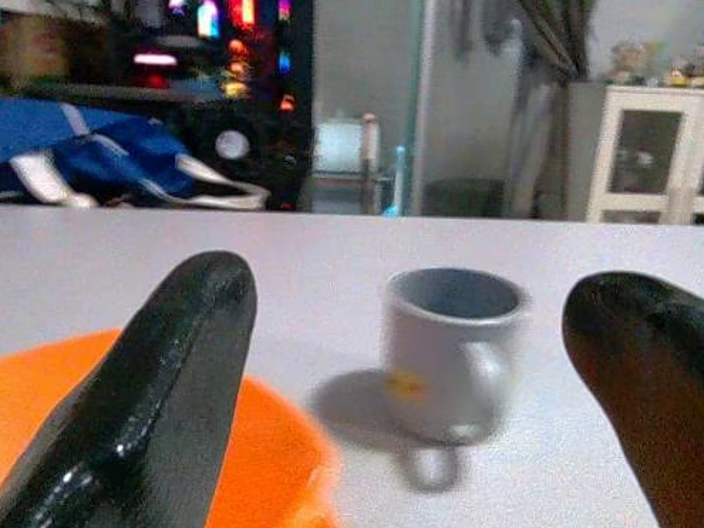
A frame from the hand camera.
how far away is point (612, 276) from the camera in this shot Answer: Approximately 0.090 m.
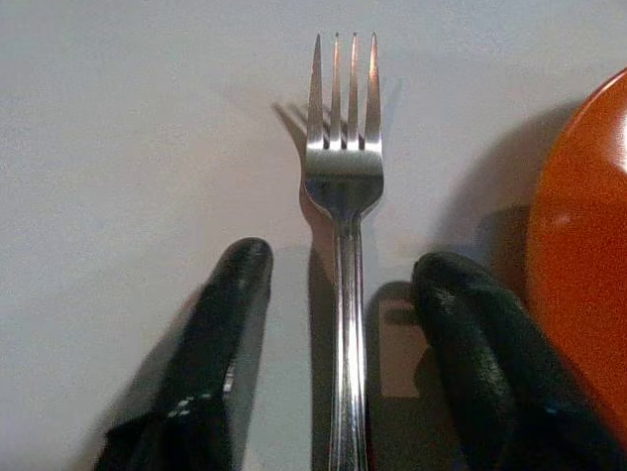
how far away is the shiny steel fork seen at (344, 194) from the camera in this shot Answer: Approximately 0.117 m.
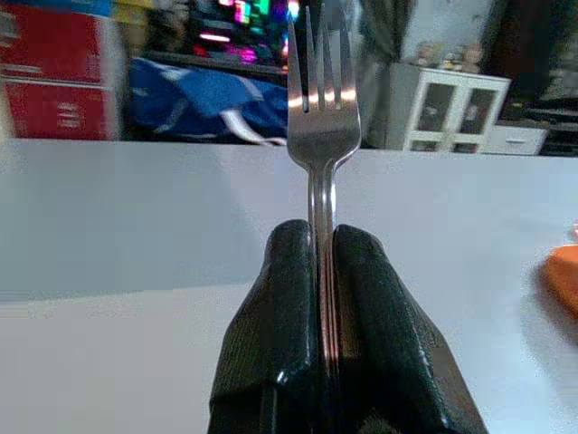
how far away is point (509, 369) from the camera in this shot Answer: Approximately 0.290 m.
